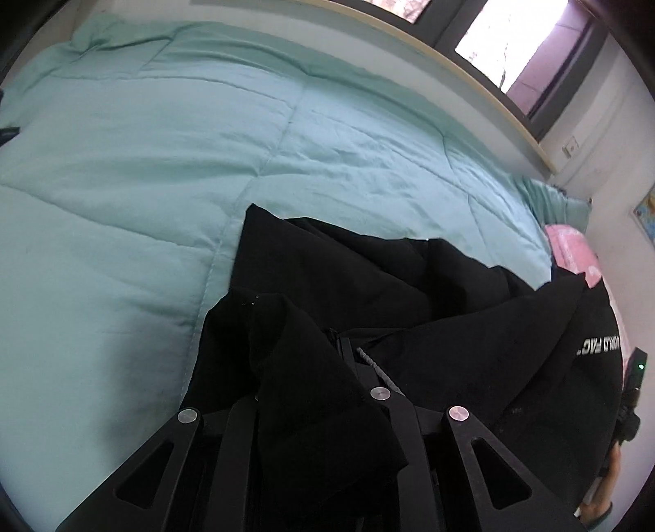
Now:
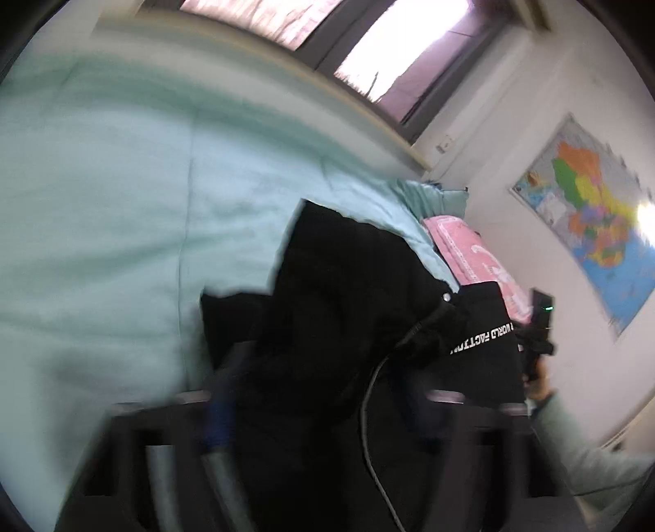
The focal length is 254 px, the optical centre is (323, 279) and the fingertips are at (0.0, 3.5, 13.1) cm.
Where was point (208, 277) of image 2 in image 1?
[276, 200]
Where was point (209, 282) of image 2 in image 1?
[274, 203]
